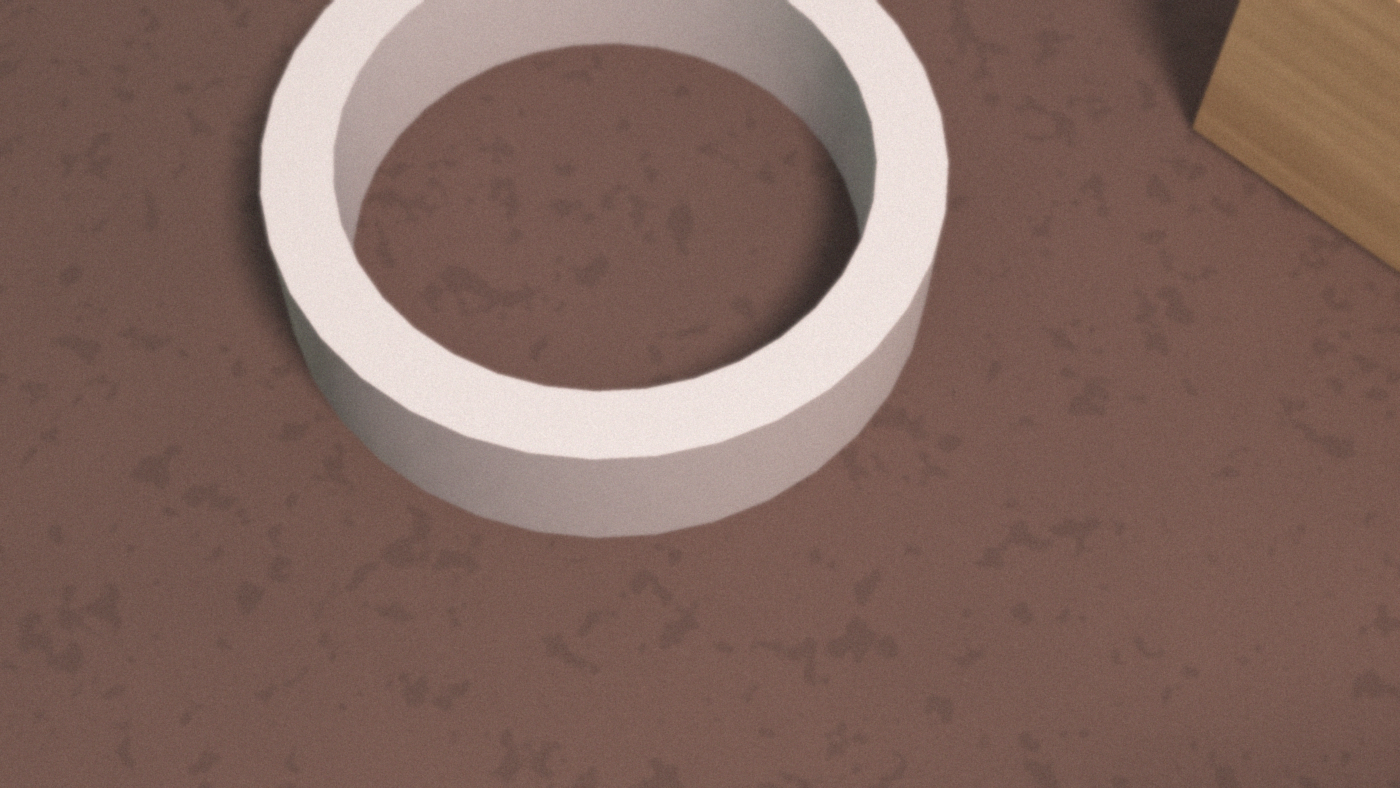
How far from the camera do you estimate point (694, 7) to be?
1.092ft

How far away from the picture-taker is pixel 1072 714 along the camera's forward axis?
11.49 inches

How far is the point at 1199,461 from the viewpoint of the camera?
0.311 m

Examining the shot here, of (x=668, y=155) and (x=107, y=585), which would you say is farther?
(x=668, y=155)

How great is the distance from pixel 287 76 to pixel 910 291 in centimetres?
9.4

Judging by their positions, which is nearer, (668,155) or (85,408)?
(85,408)

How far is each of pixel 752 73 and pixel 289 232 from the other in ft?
0.268

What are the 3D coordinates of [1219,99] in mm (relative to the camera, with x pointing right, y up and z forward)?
(78, 44, 328)

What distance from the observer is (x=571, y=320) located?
0.320 m

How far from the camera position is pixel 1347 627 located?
0.299 metres

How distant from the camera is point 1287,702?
293mm

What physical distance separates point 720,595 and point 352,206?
3.18 inches

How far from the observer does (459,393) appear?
28.6 cm

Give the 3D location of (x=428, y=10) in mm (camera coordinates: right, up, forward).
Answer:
(-40, 56, 320)

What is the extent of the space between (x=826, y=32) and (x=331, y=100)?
0.235 feet

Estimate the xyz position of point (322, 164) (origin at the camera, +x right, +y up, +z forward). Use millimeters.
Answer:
(-52, 32, 303)

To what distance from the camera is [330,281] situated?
0.294 meters

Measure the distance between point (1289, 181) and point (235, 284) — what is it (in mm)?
159

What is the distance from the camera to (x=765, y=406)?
28.6cm

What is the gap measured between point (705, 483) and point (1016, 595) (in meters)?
0.046

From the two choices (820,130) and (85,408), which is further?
(820,130)
